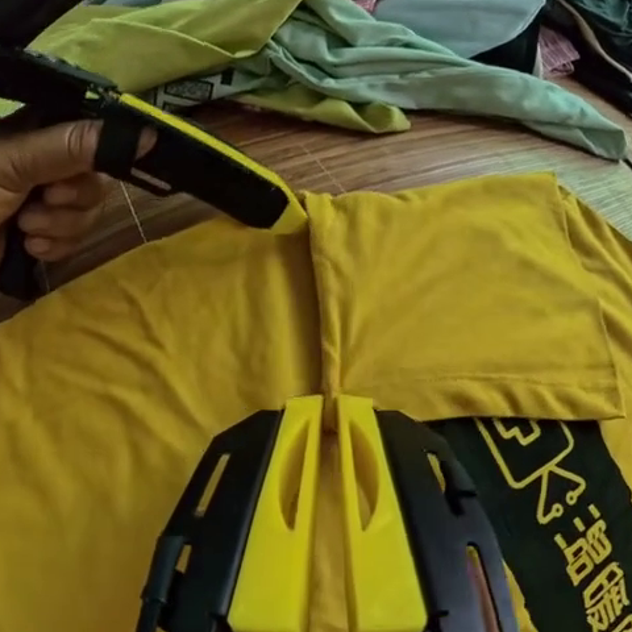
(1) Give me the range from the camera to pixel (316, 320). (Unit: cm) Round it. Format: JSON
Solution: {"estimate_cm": 21}
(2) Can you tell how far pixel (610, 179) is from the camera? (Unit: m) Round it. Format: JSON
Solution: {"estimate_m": 0.35}
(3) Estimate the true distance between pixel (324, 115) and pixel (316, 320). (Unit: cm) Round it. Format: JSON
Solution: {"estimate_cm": 20}
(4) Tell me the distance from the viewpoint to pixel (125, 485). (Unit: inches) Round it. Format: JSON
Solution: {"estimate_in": 6}
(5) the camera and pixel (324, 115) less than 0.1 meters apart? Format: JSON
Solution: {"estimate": false}
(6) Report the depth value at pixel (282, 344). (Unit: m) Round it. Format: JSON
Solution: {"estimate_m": 0.20}
